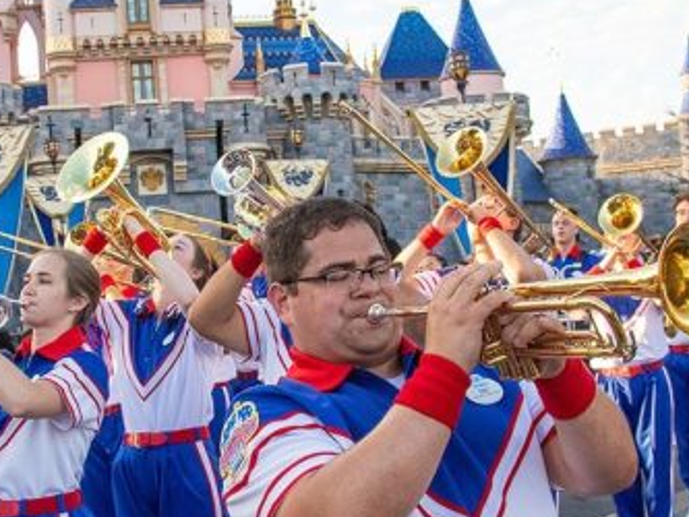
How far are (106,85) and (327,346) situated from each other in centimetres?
4674

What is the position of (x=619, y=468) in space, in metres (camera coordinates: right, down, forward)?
(0.53, 0.40, 2.75)

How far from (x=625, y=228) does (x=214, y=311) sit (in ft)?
11.3

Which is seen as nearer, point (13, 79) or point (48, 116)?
point (48, 116)

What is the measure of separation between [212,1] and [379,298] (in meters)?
48.1

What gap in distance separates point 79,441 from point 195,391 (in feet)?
3.46

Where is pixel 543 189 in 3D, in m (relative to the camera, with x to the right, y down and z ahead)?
(7.20, -2.52, 51.73)

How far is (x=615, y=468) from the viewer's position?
8.99 ft

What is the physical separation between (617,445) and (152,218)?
4.28 meters

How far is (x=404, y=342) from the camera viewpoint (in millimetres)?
2862

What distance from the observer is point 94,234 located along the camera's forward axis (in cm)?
679

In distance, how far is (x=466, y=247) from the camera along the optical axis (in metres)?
29.9

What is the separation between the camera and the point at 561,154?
51562 millimetres

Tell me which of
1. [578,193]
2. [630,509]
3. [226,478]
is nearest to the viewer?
[226,478]

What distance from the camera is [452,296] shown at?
2.47 m

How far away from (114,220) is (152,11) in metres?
43.4

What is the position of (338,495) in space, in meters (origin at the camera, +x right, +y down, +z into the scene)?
(-0.01, 0.40, 2.39)

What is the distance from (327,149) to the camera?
4358cm

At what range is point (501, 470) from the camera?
2.69 meters

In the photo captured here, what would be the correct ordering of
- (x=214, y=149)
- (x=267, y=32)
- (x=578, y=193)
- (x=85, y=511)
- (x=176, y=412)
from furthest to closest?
(x=267, y=32) > (x=578, y=193) > (x=214, y=149) > (x=176, y=412) > (x=85, y=511)

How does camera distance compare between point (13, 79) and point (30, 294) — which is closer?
point (30, 294)

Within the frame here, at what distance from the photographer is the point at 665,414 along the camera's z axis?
7.81 m

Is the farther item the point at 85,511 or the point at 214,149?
the point at 214,149
